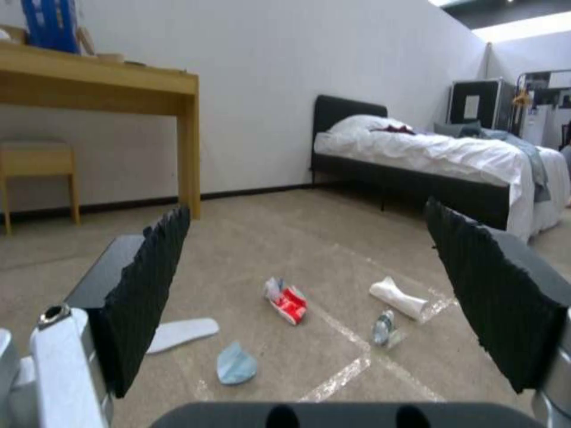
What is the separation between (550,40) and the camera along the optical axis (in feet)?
17.30

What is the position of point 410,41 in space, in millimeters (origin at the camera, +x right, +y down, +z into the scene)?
(1849, -1956, 4357)

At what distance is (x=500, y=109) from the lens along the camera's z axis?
4887 mm

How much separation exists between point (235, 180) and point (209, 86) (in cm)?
69.6

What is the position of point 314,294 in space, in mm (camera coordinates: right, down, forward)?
(123, 277, 1326)

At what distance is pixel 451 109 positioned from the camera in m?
5.39

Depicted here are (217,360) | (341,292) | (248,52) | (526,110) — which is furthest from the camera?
(526,110)

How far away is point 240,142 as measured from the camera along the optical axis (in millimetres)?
2847

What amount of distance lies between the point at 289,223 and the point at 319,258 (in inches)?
24.14

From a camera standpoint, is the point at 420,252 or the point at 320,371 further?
the point at 420,252

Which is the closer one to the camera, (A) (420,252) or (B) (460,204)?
(A) (420,252)

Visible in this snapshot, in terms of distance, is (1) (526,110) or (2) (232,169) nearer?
(2) (232,169)

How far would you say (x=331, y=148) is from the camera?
3234mm

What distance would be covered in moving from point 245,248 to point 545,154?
8.355ft

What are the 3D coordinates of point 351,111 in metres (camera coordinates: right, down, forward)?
(0.824, -0.986, 3.709)

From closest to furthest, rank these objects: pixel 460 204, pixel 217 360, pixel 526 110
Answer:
pixel 217 360 → pixel 460 204 → pixel 526 110

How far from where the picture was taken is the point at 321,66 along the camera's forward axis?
3352mm

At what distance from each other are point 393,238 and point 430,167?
670 millimetres

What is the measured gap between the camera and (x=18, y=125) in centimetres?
185.6

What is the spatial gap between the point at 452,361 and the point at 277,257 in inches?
37.53

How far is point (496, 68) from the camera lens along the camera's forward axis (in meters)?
5.98

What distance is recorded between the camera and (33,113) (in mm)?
1891

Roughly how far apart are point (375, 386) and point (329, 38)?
10.321 ft
